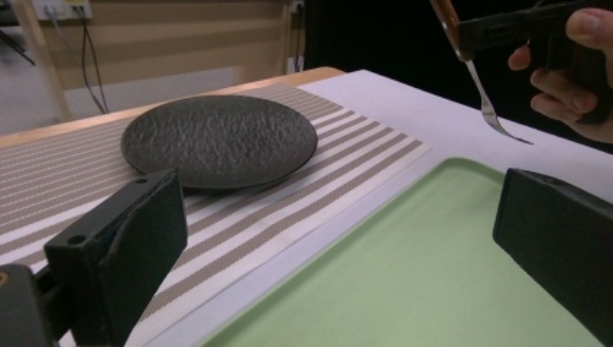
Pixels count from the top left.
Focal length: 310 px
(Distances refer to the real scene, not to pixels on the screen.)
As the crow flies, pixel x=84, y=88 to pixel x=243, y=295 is 1517 mm.
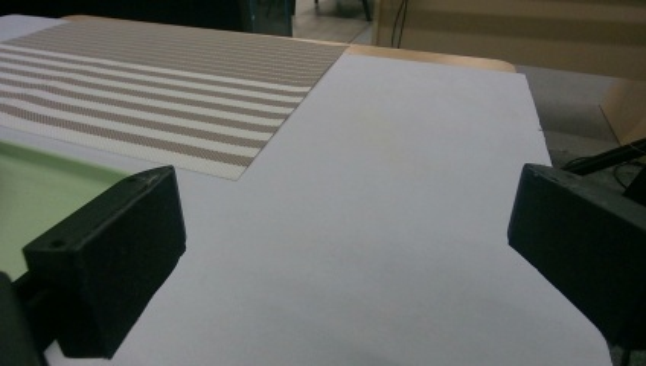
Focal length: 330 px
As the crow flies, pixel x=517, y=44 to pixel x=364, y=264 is 1502 mm.
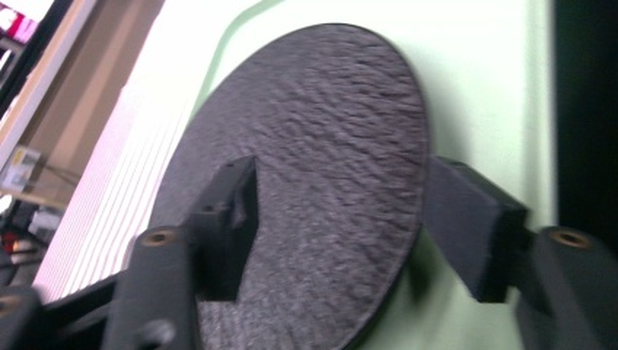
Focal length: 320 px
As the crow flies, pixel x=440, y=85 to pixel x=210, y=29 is 321 mm.
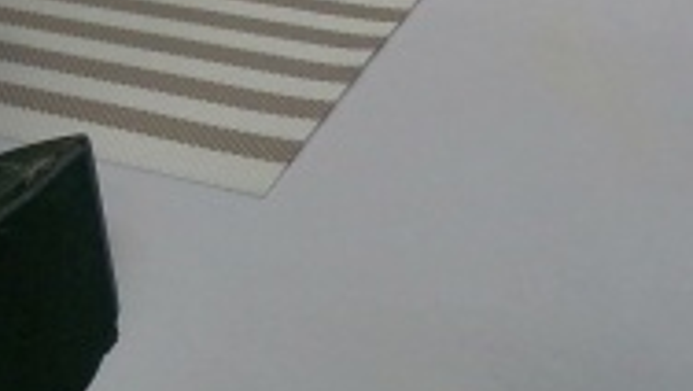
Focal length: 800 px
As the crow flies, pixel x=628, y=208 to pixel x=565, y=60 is 81 mm.
